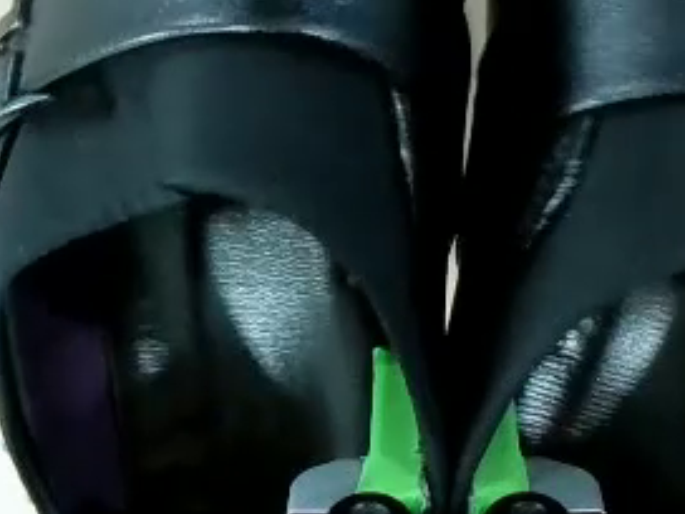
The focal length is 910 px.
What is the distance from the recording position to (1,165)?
0.400ft

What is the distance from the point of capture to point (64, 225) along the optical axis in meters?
0.111

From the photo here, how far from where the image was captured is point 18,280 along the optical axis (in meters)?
0.120

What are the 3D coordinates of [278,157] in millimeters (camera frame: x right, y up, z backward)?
(-8, 12, -107)

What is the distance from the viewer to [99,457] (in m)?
0.143

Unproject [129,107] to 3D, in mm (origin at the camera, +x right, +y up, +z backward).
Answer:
(-27, 18, -110)

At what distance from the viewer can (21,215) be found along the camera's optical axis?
0.378 ft

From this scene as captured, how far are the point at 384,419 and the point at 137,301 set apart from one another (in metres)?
0.048

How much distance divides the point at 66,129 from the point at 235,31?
2.5cm

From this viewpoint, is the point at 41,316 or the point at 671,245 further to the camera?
the point at 41,316

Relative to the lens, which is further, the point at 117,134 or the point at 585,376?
the point at 585,376

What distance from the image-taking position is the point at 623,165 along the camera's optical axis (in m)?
0.108

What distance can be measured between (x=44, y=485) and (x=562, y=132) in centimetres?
9.3

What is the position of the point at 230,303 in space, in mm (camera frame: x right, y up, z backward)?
(-18, -8, -147)

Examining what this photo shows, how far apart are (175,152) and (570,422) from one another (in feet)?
0.260

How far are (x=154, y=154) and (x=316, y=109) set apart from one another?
20 mm

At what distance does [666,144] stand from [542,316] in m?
0.026

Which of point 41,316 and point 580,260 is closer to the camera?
point 580,260

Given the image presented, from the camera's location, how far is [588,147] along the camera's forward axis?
0.111 meters

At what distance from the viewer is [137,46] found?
0.367 feet

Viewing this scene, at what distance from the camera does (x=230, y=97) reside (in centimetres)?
10.8
